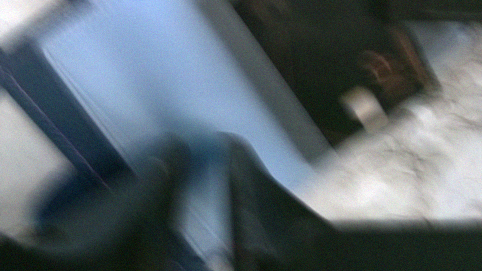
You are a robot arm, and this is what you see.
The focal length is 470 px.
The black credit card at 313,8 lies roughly 5.7 centimetres from the fingertips.
